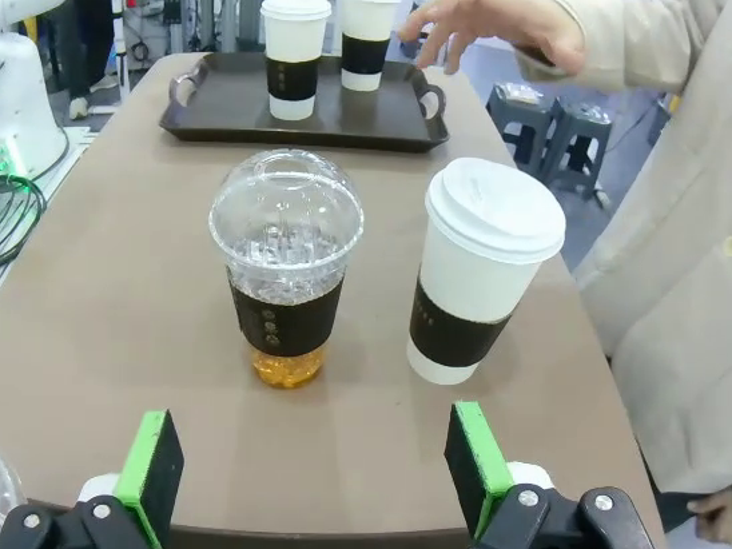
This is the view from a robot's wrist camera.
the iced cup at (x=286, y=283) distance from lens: 259 mm
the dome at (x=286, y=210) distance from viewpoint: 248 mm
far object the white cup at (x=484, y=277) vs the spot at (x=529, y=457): The spot at (x=529, y=457)
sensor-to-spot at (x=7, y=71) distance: 586 mm
